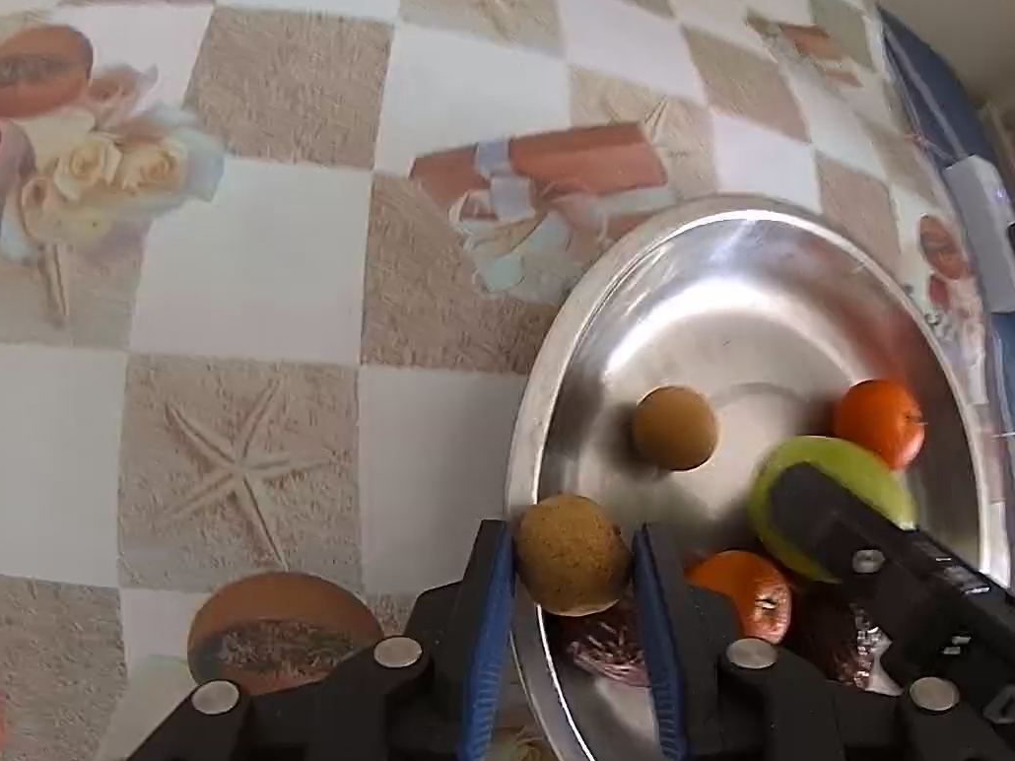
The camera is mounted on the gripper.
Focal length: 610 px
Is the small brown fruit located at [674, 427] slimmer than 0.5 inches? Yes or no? No
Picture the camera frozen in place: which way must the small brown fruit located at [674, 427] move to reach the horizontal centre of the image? Left
